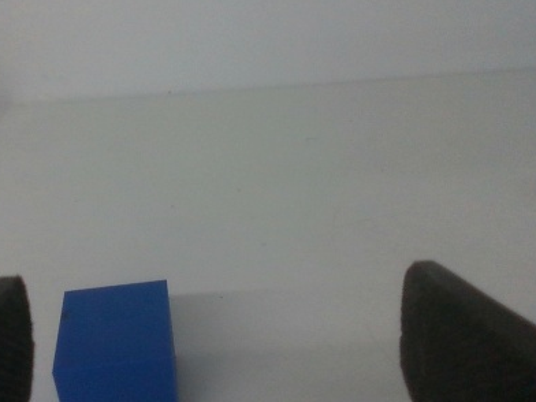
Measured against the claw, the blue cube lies left.
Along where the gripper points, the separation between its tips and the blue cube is 5.1 in.
